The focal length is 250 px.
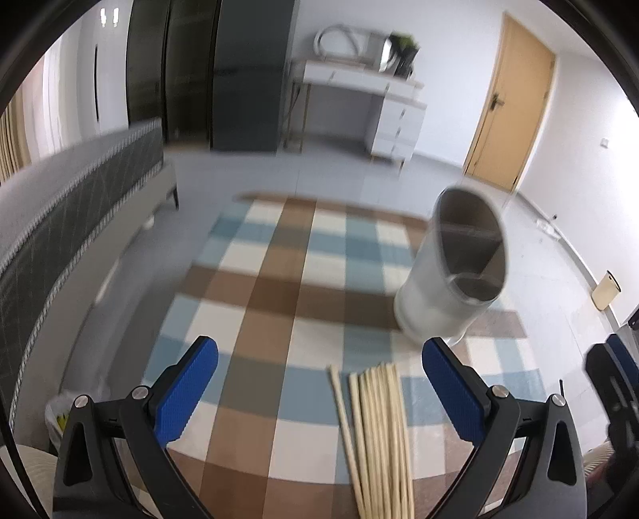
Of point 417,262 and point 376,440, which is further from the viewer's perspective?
point 417,262

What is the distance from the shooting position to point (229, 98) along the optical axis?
1.25 m

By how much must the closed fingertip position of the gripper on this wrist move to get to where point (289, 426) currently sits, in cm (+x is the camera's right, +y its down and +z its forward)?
(-2.9, 11.7, 7.7)

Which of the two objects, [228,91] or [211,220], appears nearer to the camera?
[211,220]

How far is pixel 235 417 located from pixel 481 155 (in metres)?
2.95

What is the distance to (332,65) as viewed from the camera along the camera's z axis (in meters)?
1.17

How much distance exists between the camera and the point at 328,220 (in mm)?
464

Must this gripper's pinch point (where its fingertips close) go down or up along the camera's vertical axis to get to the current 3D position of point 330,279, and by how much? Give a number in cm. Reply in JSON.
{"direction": "up", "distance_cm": 2.5}

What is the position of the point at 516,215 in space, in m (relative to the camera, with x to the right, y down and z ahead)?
(1.892, -0.544, 1.752)

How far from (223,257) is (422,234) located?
38.9 cm

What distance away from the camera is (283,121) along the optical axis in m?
1.60

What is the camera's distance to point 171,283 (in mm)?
725

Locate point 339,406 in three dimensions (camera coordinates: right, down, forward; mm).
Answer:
(21, 139, 229)

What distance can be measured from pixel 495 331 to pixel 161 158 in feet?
4.00

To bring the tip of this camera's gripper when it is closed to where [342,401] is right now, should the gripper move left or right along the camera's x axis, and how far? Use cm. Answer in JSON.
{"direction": "right", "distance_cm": 2.5}

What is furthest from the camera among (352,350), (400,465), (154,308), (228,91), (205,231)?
(228,91)

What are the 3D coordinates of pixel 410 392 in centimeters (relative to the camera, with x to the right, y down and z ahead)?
(10.6, 13.8, 24.6)

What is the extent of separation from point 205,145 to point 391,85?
1.43 metres

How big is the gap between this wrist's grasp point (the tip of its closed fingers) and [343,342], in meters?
0.17

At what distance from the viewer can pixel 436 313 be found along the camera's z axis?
0.25 meters

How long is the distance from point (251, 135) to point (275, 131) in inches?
6.61

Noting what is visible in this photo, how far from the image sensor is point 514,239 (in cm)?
136.9

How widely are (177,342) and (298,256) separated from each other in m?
0.22

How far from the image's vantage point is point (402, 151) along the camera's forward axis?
1657mm

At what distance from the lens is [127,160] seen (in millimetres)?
572

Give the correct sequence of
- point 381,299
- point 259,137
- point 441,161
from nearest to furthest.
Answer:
point 381,299, point 259,137, point 441,161

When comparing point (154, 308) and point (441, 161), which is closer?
point (154, 308)
